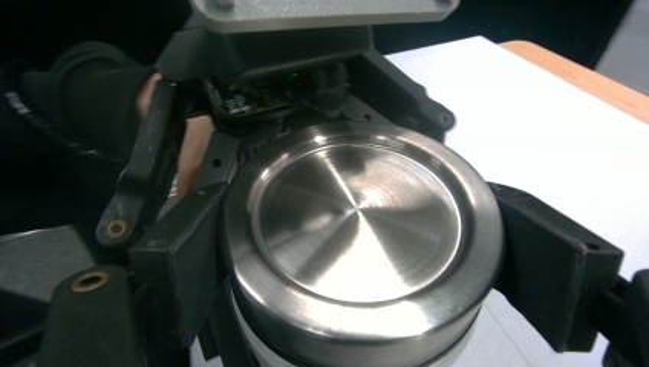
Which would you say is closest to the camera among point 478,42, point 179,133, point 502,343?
point 179,133

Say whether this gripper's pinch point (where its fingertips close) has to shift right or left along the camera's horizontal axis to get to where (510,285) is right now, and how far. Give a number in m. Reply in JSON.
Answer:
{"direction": "right", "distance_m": 0.036}

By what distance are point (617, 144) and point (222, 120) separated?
416mm

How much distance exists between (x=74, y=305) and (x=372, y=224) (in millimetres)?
58

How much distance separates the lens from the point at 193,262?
6.9 cm

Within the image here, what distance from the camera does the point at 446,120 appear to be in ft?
0.45

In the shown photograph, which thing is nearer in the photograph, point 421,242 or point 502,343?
point 421,242

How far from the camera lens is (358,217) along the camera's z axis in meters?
0.08

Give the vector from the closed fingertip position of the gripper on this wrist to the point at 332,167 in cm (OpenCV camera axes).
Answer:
(-0.7, -1.1, -2.7)

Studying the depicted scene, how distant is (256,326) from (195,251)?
21 mm

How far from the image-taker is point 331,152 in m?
0.09

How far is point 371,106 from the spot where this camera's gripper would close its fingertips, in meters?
0.05

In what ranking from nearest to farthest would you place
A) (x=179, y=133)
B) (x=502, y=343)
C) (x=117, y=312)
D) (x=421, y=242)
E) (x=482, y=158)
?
(x=117, y=312) → (x=421, y=242) → (x=179, y=133) → (x=502, y=343) → (x=482, y=158)

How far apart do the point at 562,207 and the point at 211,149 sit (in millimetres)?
307

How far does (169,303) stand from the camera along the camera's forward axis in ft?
0.21

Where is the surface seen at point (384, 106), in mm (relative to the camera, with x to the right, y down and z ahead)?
(26, -33, 141)

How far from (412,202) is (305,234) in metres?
0.03

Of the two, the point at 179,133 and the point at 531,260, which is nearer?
the point at 531,260

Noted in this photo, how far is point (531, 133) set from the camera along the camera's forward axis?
0.37 m

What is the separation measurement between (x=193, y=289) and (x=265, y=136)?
0.07 metres

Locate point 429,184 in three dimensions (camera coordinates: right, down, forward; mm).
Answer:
(26, 0, 83)

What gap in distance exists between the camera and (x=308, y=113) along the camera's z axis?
5.00 inches

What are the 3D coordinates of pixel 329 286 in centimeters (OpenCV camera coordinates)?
(0.1, 2.1, 6.7)

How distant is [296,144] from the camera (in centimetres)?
8.9

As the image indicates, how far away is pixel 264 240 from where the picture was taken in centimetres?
7.4

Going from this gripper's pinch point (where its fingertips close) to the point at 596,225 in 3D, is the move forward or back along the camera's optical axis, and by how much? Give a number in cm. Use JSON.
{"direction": "forward", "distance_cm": 16.4}
